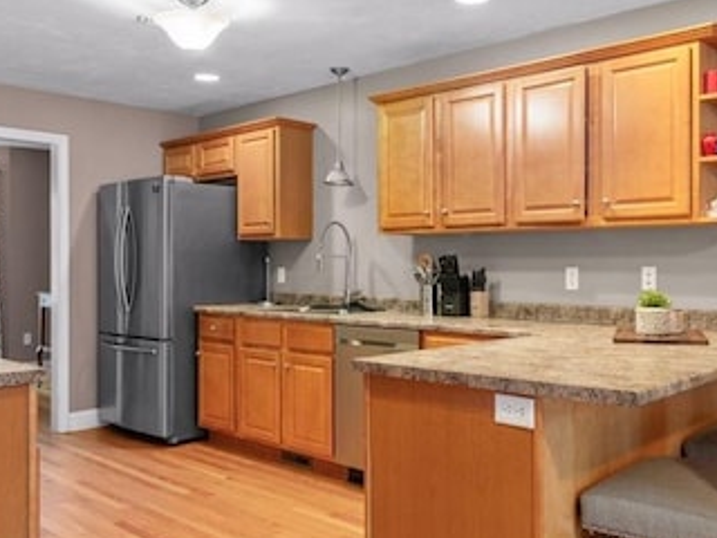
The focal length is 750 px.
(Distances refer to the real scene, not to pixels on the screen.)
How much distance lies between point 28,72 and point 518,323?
11.4 feet

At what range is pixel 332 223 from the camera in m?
5.14

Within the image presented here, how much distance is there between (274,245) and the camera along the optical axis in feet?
18.4

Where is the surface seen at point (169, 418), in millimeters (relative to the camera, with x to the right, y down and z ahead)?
(-1241, 982, 5017)

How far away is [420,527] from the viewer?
2.09 m

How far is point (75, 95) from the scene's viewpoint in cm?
547

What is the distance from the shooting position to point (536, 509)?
182 cm

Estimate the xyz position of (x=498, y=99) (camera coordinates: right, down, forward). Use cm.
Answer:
(72, -86, 374)

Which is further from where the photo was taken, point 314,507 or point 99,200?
point 99,200

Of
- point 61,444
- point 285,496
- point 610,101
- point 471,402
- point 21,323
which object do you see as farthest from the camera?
point 21,323

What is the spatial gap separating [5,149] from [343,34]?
15.7 ft

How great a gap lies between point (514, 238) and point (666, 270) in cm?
88

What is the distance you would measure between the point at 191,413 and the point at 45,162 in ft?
12.0

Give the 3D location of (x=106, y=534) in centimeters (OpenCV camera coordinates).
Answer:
(-111, 118, 339)

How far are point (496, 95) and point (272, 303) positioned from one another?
2463 millimetres

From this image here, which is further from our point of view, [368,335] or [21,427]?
[368,335]

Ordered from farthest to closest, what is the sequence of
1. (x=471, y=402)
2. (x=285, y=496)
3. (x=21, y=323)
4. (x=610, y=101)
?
1. (x=21, y=323)
2. (x=285, y=496)
3. (x=610, y=101)
4. (x=471, y=402)

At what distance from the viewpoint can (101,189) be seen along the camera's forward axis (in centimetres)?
554

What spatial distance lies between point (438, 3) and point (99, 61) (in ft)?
7.24

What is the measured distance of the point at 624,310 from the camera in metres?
3.59

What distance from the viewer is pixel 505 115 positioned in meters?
3.72

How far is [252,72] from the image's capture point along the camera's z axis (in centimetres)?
486

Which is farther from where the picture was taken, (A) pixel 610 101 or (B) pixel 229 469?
(B) pixel 229 469
